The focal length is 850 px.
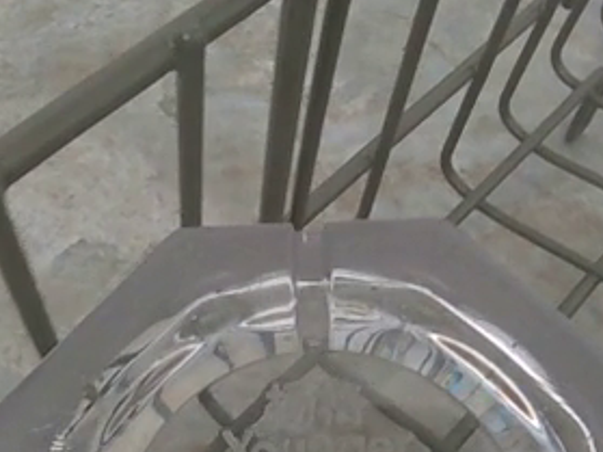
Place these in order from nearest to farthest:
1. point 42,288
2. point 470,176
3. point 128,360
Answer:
1. point 128,360
2. point 42,288
3. point 470,176

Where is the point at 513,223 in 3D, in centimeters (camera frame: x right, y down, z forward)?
(7.1, -0.1, 28.2)

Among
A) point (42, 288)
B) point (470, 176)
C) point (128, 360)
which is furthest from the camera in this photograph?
point (470, 176)

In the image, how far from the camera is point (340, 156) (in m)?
0.292

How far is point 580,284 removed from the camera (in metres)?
0.266

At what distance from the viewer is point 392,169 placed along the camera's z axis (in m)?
0.292

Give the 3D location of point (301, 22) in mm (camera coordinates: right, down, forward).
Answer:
(0, -26, 111)

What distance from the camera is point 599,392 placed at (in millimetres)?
80

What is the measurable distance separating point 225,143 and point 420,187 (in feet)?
0.222

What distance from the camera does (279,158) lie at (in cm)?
13.8

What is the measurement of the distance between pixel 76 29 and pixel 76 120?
0.230 m

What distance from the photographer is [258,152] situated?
11.41 inches

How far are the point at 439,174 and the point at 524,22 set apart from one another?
0.260 feet

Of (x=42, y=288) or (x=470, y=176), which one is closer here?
(x=42, y=288)

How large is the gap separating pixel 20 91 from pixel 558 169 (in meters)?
0.189

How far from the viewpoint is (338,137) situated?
296 millimetres

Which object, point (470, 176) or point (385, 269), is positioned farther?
point (470, 176)

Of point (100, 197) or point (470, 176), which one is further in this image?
point (470, 176)

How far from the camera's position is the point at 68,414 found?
0.270 feet

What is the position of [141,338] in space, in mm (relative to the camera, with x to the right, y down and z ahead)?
(-17, 12, 89)

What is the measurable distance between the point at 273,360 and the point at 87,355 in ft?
0.070

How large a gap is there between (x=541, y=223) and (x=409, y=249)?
20.9 cm

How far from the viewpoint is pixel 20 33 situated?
0.304 meters
